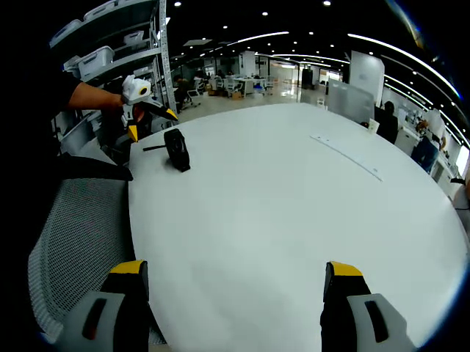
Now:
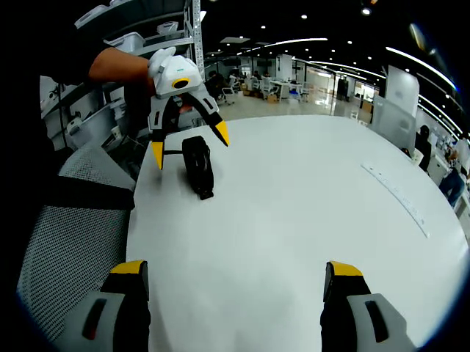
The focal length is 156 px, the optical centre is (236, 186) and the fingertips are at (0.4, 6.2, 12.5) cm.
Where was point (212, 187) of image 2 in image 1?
[189, 162]
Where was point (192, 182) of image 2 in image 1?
[174, 161]
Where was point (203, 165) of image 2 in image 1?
[181, 147]
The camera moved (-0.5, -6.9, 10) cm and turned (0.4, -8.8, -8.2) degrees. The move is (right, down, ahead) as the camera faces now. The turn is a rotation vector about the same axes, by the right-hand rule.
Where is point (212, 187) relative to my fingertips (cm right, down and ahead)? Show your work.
Match in image 1: (189, 162)
Lens distortion: small
Without the rotation = (189, 162) rotated by (-0.4, 8.8, 8.2) degrees = (218, 159)
Parallax in y = 159 − 187 = -28 px
Pixels from centre = 159 − 186 = -27 px
Depth = (focal length × move down − pixels from centre × move ahead) / parallax = (156 × (-6.9) − (-27) × 10) / (-28) = (-1076.4 − (-270)) / (-28) = -806.4 / (-28) = 28.8 cm
Right of the camera = (x − centre x) × depth / focal length = (212 − 236) × 28.8 / 156 = -4.4 cm
Down from the camera = (y − centre y) × depth / focal length = (187 − 186) × 28.8 / 156 = 0.2 cm
From the fingertips = (right, down, depth) − fingertips = (-4.4, 0.2, 28.8) − (0.4, 6.2, 12.5) = (-4.8, -6.0, 16.3) cm
Would closing now pinch that exact spot? no
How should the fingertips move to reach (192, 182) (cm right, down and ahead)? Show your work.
Match in image 1: (174, 161)
Lens distortion: too large to triangulate
Depth by eye ≈ 28.1 cm
Right of the camera ≈ -8.1 cm
Down from the camera ≈ -0.7 cm
From the fingertips = (right, down, depth) − fingertips = (-8.1, -0.7, 28.1) − (0.4, 6.2, 12.5) = (-8.5, -6.9, 15.6) cm
Would closing now pinch that exact spot? no
